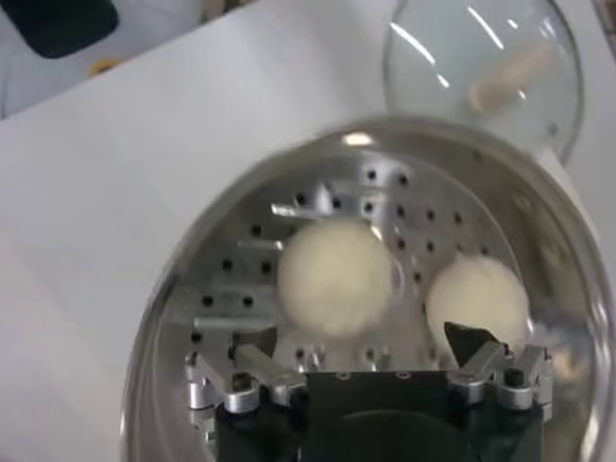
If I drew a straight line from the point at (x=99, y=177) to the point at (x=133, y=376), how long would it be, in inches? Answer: Approximately 9.7 in.
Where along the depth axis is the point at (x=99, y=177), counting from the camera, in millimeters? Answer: It's 383 mm away.
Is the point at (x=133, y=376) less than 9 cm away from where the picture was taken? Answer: no
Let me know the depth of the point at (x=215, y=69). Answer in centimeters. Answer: Depth: 41.0 cm.
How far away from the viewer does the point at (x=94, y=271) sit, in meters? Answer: Estimated at 0.380 m.
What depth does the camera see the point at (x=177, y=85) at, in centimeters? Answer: Somewhere near 40.1 cm.
